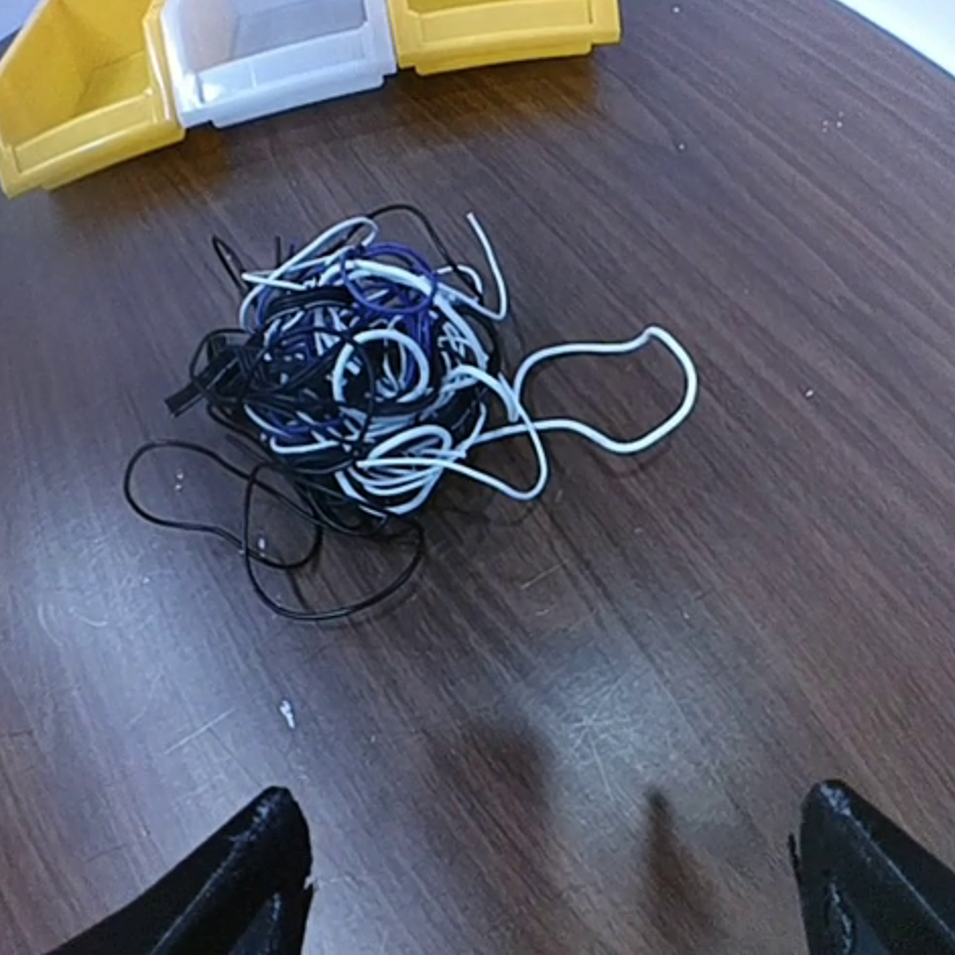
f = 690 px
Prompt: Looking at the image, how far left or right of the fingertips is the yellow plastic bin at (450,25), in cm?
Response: 5.2 cm left

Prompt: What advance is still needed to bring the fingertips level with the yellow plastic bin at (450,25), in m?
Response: approx. 0.309 m

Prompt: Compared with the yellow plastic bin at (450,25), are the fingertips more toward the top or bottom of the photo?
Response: bottom

